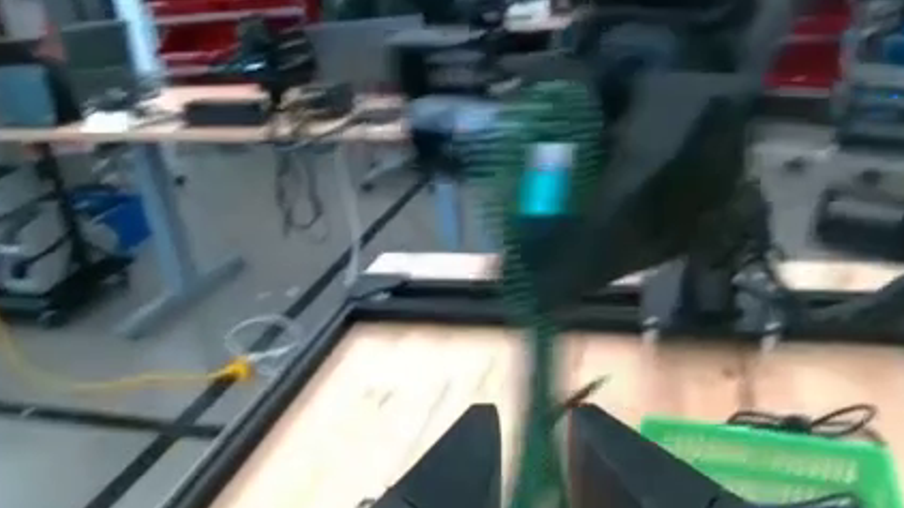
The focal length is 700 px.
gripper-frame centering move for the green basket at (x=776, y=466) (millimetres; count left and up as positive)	(-192, -196)
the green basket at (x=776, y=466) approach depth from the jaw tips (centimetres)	30.8
